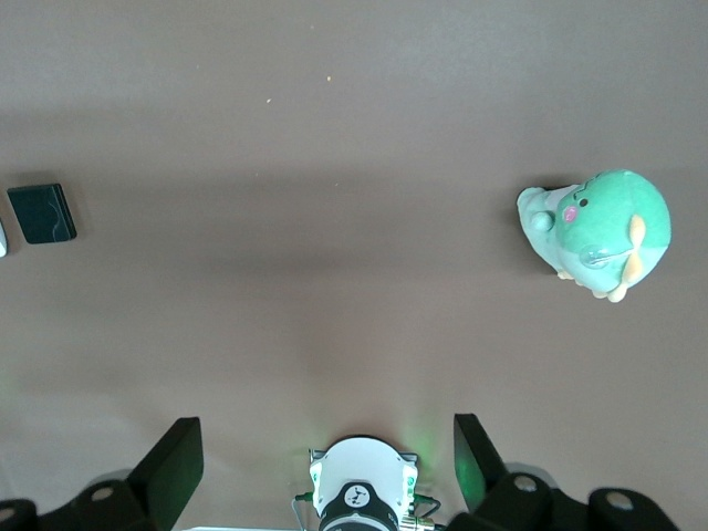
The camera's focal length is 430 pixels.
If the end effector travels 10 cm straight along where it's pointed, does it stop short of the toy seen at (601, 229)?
yes
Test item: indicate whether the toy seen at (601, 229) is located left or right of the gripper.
Right!
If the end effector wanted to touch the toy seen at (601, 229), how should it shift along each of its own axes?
Right 24.7 cm / up 6.7 cm / forward 25.0 cm
